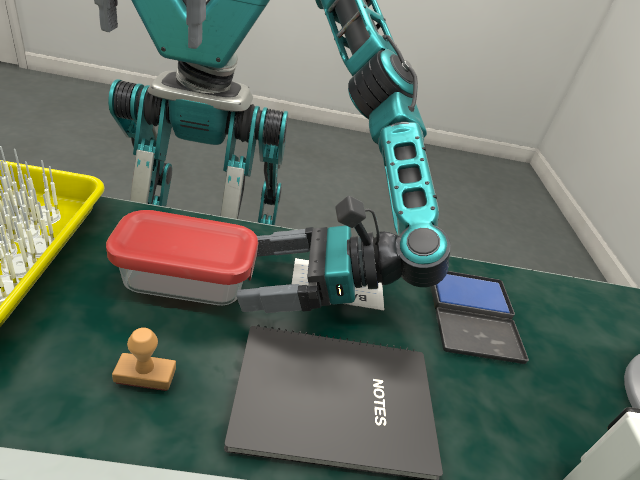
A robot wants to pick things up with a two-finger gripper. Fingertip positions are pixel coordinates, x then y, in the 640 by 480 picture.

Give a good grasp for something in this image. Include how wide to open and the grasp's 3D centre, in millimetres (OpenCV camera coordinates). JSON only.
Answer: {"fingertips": [[110, 346], [176, 367]], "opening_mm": 70, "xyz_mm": [-174, 115, 461]}

